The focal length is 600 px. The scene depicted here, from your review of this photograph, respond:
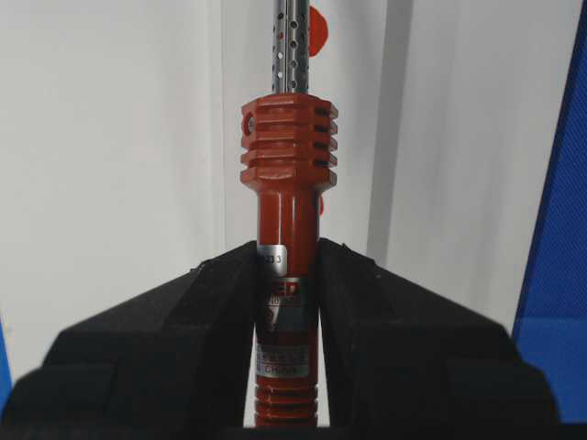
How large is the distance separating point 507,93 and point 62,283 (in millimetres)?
200

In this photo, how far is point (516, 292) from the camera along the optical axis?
271 millimetres

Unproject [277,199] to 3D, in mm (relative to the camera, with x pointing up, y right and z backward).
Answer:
(7, -3, -152)

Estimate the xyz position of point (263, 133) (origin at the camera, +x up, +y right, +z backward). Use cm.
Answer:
(2.4, -0.7, -15.0)

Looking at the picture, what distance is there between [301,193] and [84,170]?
12.0 cm

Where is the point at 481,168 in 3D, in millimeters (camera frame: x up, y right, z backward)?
(25, 80, -248)

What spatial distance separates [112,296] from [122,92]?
89 mm

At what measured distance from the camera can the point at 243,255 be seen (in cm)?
13.8

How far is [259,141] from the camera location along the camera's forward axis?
0.151 meters

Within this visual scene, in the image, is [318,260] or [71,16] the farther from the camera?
[71,16]

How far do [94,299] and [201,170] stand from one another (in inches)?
2.99

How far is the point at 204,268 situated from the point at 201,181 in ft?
0.400

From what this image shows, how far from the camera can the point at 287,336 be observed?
148 mm

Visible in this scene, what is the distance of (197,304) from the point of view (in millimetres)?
98

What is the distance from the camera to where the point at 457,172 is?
0.248m

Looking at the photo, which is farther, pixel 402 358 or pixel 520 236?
pixel 520 236

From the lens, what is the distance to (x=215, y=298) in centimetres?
10.2

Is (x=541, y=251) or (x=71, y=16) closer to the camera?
(x=71, y=16)

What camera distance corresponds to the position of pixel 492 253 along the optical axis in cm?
26.3

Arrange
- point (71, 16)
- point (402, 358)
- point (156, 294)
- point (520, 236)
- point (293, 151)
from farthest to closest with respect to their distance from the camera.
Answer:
point (520, 236)
point (71, 16)
point (293, 151)
point (156, 294)
point (402, 358)

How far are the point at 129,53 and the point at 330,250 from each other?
4.95 inches

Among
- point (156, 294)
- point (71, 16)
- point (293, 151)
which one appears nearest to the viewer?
point (156, 294)

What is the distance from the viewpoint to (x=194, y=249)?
252 mm
